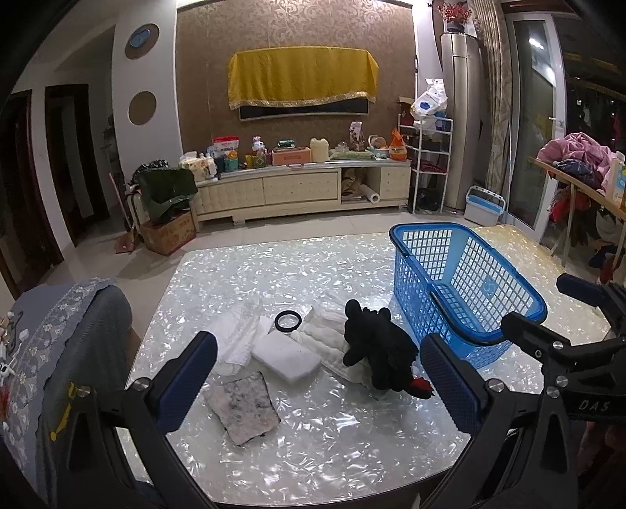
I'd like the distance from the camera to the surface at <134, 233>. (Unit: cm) 153.2 centimeters
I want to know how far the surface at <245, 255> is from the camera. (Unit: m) 0.580 meters
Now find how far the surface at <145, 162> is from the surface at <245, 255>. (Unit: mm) 1844 millimeters
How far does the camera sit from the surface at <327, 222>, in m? 1.708 meters
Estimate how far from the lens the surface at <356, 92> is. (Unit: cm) 153.1 centimeters
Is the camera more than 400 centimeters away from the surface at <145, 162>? no
